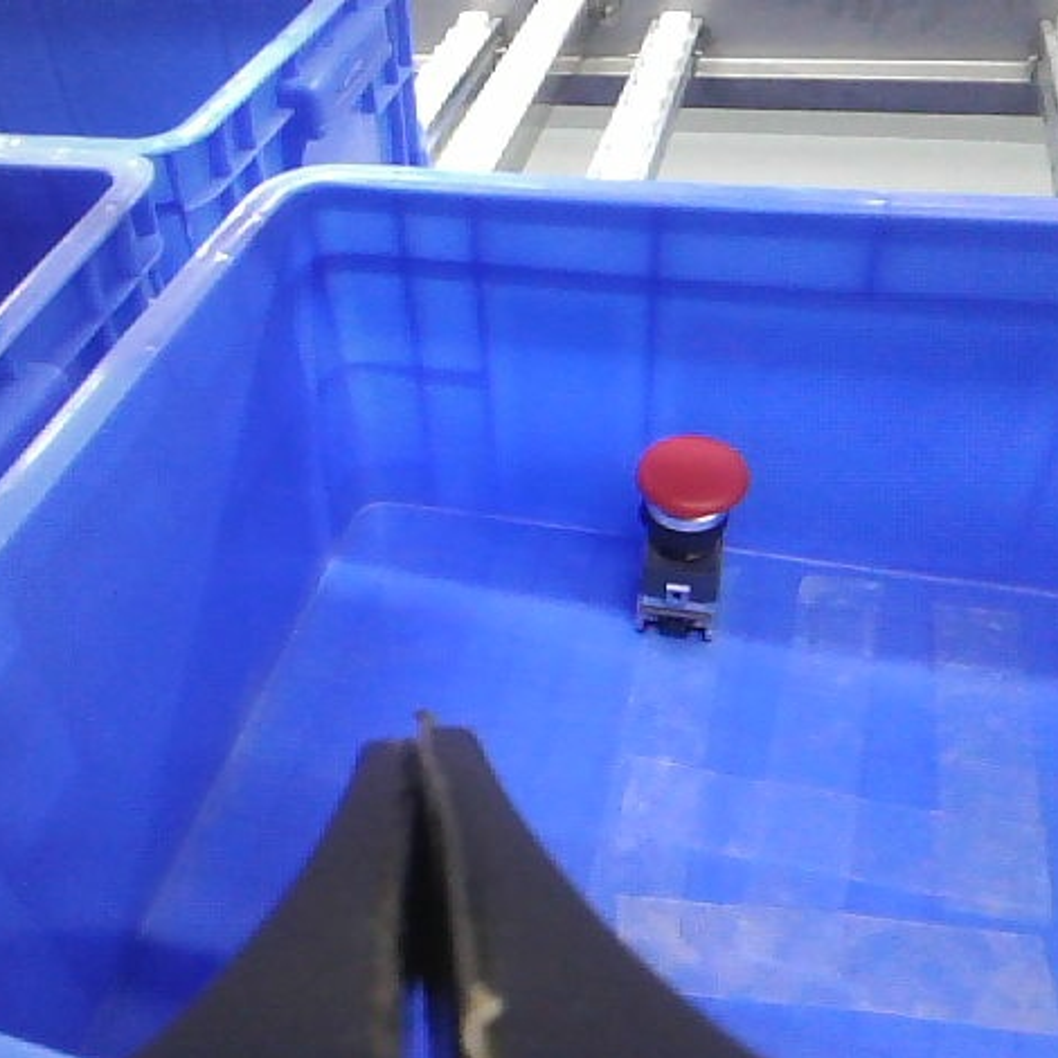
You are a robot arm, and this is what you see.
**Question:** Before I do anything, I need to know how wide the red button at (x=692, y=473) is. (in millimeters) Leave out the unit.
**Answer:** 36

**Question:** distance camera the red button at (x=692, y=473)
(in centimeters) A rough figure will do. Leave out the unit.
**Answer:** 37

